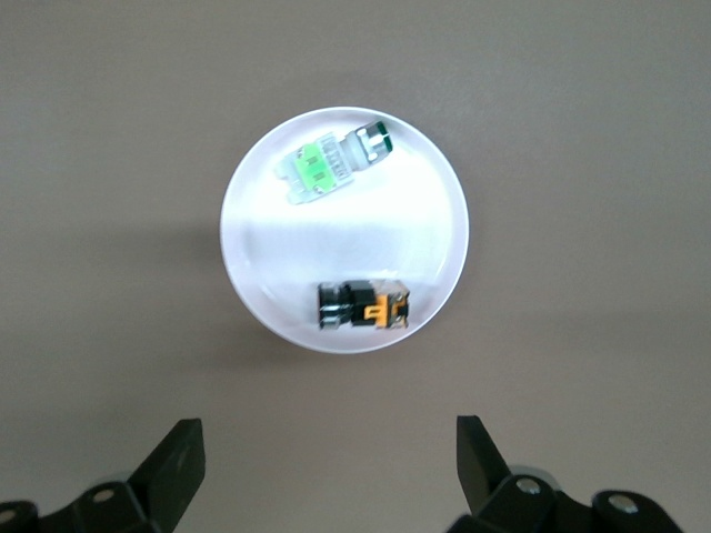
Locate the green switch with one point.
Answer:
<323, 168>
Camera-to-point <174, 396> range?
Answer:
Approx. 37 cm
